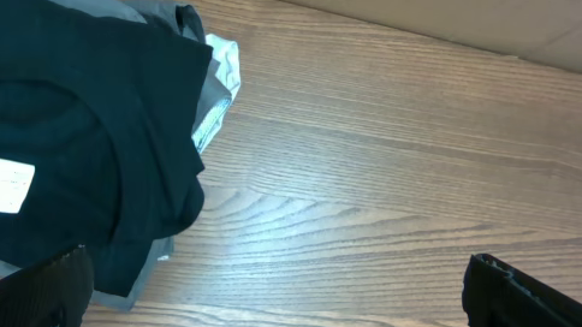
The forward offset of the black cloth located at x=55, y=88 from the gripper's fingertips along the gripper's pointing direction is 20 centimetres.
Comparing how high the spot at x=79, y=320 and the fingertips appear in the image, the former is lower.
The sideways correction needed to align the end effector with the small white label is 18 centimetres left.
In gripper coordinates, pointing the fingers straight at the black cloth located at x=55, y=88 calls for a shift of 17 centimetres left and 3 centimetres down.
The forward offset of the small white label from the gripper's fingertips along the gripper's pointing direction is 15 centimetres.
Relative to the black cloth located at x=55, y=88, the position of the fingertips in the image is lower.
